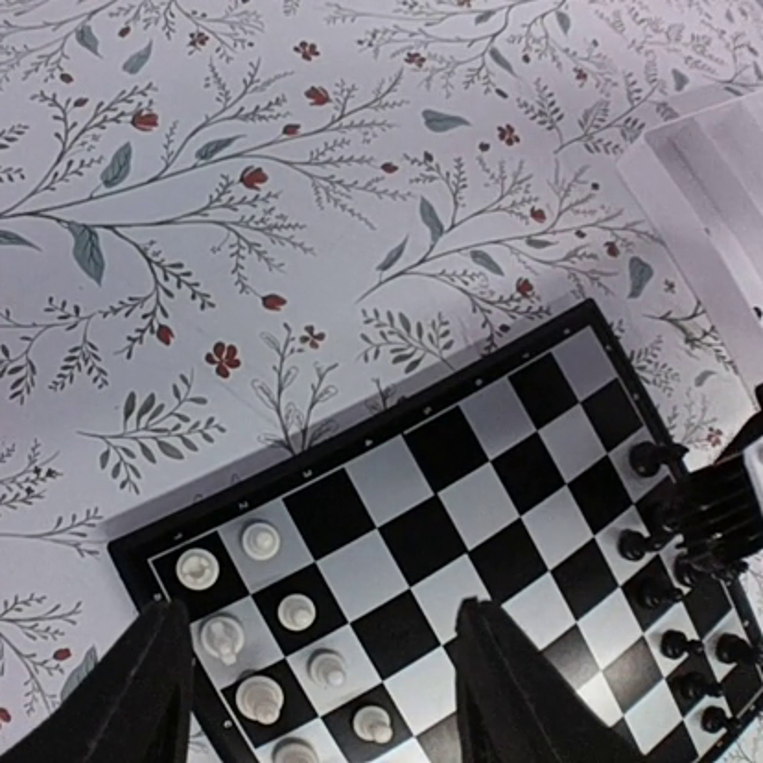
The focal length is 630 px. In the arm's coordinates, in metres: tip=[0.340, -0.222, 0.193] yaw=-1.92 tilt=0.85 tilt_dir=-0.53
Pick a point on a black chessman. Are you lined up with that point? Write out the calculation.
Black chessman: at (736, 651)
Where the gripper would land if it went straight down: (247, 585)
Offset right in the picture ≈ 0.263 m
Offset up in the picture ≈ -0.062 m
Picture right, in the arm's axes = (cos(yaw), sin(yaw)) = (cos(-1.92), sin(-1.92)) = (-0.342, -0.940)
Picture up, in the arm's axes = (-sin(yaw), cos(yaw)) = (0.940, -0.342)
Move = offset right · picture right + offset up · picture up = 0.263 · (-0.342, -0.940) + (-0.062) · (0.940, -0.342) = (-0.148, -0.226) m
New position = tip + move = (0.340, -0.222) + (-0.148, -0.226) = (0.192, -0.448) m
Length of the move = √((-0.148)² + (-0.226)²) = 0.270 m
Lined up (within 0.02 m)? 0.270 ≥ 0.02, so no
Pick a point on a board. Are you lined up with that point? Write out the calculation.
Board: at (489, 487)
Where the gripper would land if it went straight down: (247, 585)
Offset right in the picture ≈ 0.113 m
Offset up in the picture ≈ 0.044 m
Picture right, in the arm's axes = (cos(yaw), sin(yaw)) = (cos(-1.92), sin(-1.92)) = (-0.342, -0.940)
Picture up, in the arm's axes = (-sin(yaw), cos(yaw)) = (0.940, -0.342)
Move = offset right · picture right + offset up · picture up = 0.113 · (-0.342, -0.940) + 0.044 · (0.940, -0.342) = (0.003, -0.121) m
New position = tip + move = (0.340, -0.222) + (0.003, -0.121) = (0.343, -0.343) m
Length of the move = √(0.003² + (-0.121)²) = 0.121 m
Lined up (within 0.02 m)? 0.121 ≥ 0.02, so no
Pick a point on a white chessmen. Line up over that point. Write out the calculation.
White chessmen: at (260, 697)
Where the gripper would land if it went straight down: (247, 585)
Offset right in the picture ≈ 0.005 m
Offset up in the picture ≈ -0.048 m
Picture right, in the arm's axes = (cos(yaw), sin(yaw)) = (cos(-1.92), sin(-1.92)) = (-0.342, -0.940)
Picture up, in the arm's axes = (-sin(yaw), cos(yaw)) = (0.940, -0.342)
Move = offset right · picture right + offset up · picture up = 0.005 · (-0.342, -0.940) + (-0.048) · (0.940, -0.342) = (-0.047, 0.012) m
New position = tip + move = (0.340, -0.222) + (-0.047, 0.012) = (0.293, -0.210) m
Length of the move = √((-0.047)² + 0.012²) = 0.049 m
Lined up to begin with (within 0.02 m)? 0.049 ≥ 0.02, so no
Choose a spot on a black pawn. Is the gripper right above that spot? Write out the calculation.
Black pawn: at (673, 644)
Where the gripper would land if it went straight down: (247, 585)
Offset right in the picture ≈ 0.219 m
Offset up in the picture ≈ -0.049 m
Picture right, in the arm's axes = (cos(yaw), sin(yaw)) = (cos(-1.92), sin(-1.92)) = (-0.342, -0.940)
Picture up, in the arm's axes = (-sin(yaw), cos(yaw)) = (0.940, -0.342)
Move = offset right · picture right + offset up · picture up = 0.219 · (-0.342, -0.940) + (-0.049) · (0.940, -0.342) = (-0.121, -0.189) m
New position = tip + move = (0.340, -0.222) + (-0.121, -0.189) = (0.219, -0.411) m
Length of the move = √((-0.121)² + (-0.189)²) = 0.224 m
Lined up (within 0.02 m)? 0.224 ≥ 0.02, so no
